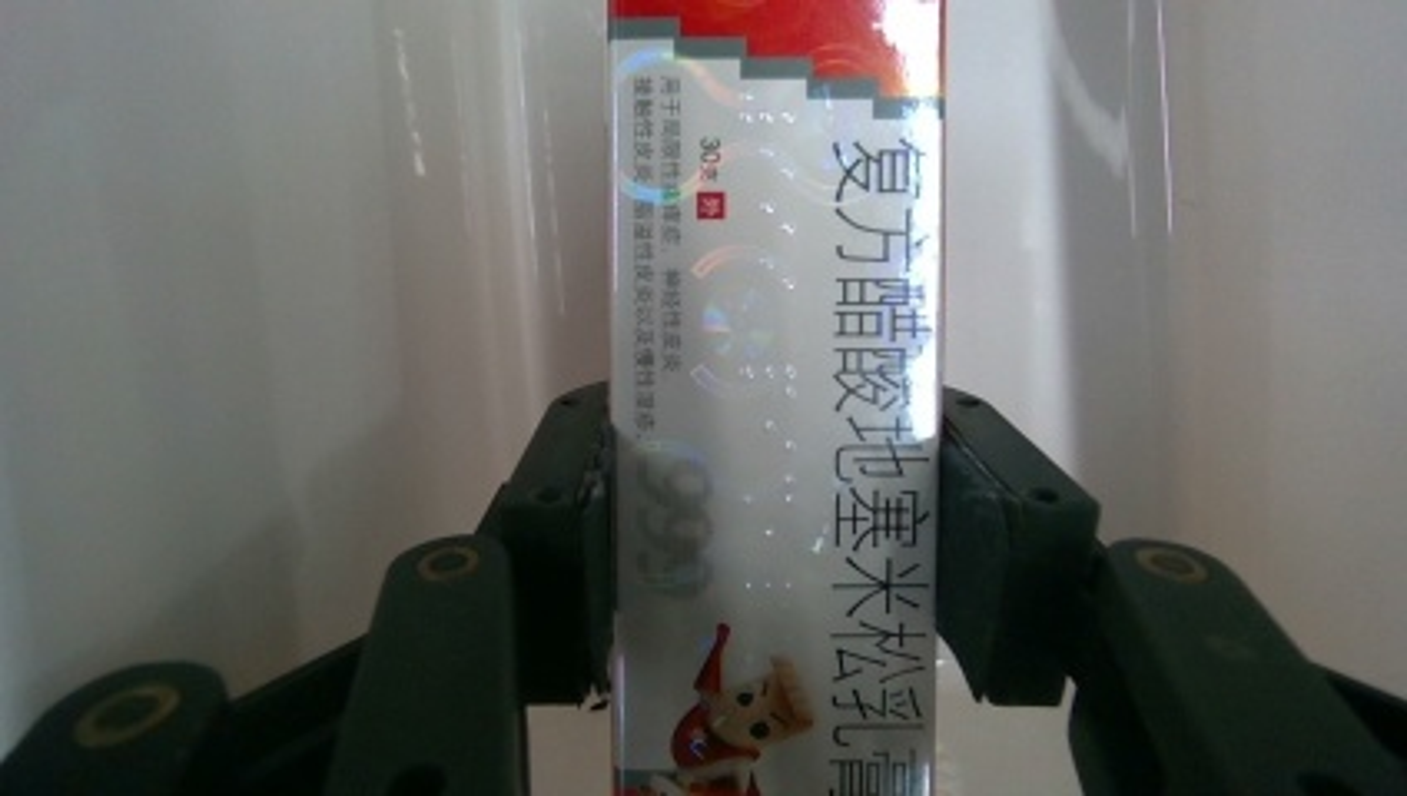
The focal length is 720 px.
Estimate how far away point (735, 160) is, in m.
0.083
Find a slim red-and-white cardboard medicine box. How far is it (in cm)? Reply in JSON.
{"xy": [774, 333], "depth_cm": 8.4}
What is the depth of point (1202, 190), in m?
0.170
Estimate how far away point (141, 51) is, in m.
0.169
